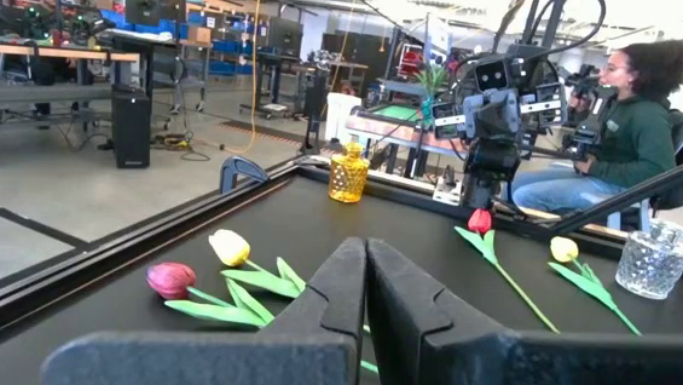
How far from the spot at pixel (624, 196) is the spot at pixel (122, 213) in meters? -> 2.53
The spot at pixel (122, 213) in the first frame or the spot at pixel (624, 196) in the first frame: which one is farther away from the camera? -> spot at pixel (122, 213) in the first frame
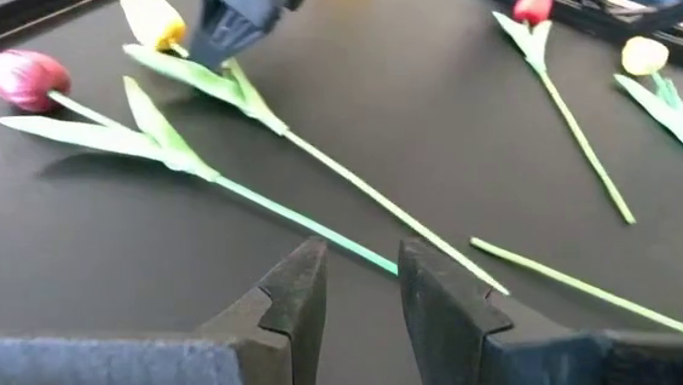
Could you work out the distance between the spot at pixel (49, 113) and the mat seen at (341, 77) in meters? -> 0.21
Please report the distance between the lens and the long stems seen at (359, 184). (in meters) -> 0.25
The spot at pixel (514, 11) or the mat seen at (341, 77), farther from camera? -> spot at pixel (514, 11)
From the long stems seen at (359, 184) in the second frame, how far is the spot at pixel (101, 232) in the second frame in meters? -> 0.14
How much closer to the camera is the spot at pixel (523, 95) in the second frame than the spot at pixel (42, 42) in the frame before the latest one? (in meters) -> 2.46
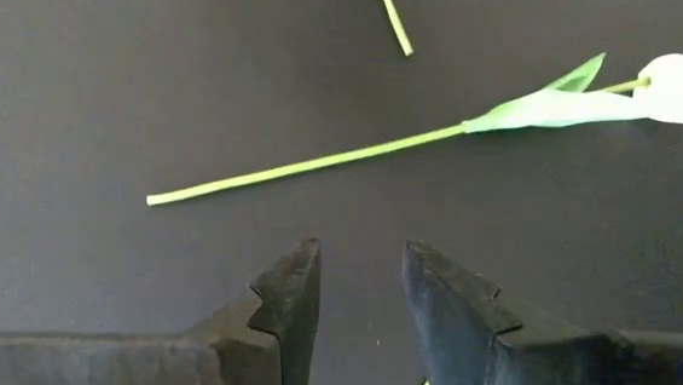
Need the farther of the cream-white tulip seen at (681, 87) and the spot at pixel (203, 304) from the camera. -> cream-white tulip seen at (681, 87)
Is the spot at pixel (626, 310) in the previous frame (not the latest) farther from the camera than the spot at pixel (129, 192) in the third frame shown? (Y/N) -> Y
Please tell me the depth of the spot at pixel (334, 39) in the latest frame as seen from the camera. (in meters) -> 0.22
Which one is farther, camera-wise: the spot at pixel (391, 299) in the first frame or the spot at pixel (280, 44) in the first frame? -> spot at pixel (280, 44) in the first frame
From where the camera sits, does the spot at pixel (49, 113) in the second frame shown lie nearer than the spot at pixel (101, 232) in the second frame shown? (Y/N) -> N
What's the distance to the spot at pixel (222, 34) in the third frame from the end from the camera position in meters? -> 5.07
